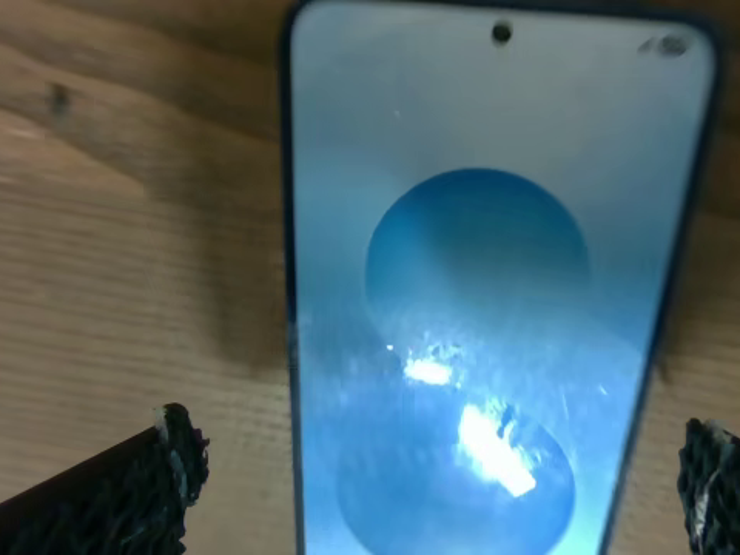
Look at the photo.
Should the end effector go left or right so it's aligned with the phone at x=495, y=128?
Right.
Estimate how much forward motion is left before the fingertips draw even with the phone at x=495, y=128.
Around 28mm.
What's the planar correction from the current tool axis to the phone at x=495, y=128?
Right by 11mm and up by 56mm.
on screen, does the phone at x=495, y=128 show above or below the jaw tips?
Above.
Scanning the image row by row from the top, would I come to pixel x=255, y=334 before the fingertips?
Yes.
